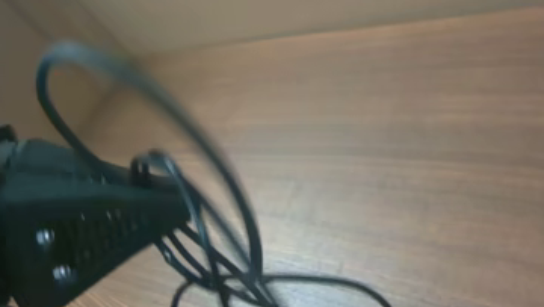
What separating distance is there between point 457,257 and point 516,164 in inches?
4.41

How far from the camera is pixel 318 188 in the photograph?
1.966 feet

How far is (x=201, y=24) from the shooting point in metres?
0.91

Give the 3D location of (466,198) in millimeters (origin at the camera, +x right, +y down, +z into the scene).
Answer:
(191, 45, 494)

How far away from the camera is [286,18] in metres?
0.81

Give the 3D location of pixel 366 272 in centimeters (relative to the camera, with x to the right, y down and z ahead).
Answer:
(9.4, 12.0, 49.8)

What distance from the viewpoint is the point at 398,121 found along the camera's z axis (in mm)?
599

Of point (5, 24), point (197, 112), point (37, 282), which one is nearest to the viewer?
point (37, 282)

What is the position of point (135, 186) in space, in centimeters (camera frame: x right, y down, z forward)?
(-6.1, 1.5, 21.4)

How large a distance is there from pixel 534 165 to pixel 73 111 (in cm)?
86.9

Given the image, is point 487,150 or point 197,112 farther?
point 197,112

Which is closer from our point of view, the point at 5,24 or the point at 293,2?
the point at 293,2

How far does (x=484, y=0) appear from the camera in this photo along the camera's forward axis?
639 millimetres

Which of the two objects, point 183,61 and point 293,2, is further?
point 183,61

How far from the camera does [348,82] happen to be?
0.69 metres

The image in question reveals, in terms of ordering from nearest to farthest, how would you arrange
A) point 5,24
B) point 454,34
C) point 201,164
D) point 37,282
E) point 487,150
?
point 37,282 < point 487,150 < point 454,34 < point 201,164 < point 5,24

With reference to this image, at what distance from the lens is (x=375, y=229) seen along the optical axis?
0.52 meters

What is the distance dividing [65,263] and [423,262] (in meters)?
0.36

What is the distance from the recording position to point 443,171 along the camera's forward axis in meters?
0.53

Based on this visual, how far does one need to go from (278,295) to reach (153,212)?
1.155 ft

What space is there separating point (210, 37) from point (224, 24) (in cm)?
5.7

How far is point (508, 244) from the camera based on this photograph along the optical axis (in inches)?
17.56

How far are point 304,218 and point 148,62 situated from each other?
636mm
